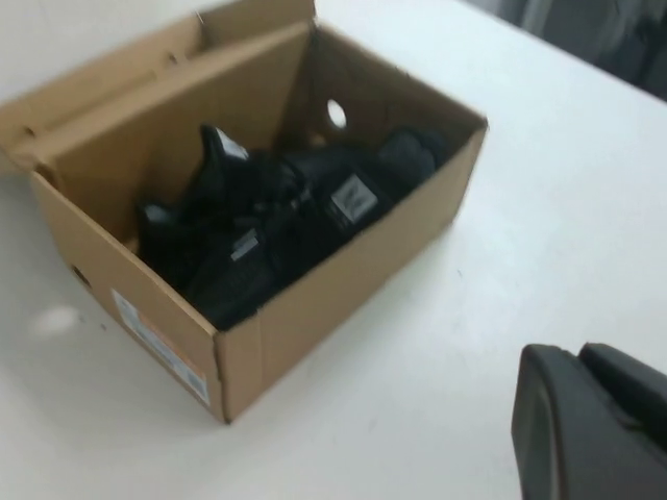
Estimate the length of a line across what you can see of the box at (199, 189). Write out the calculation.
Actual span ≈ 33.5 cm
Opposite edges: (89, 290), (358, 45)
Span in the image = √((358 - 89)² + (290 - 45)²) = 364 px
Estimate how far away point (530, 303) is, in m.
0.59
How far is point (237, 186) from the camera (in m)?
0.53
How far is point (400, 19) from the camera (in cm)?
90.8
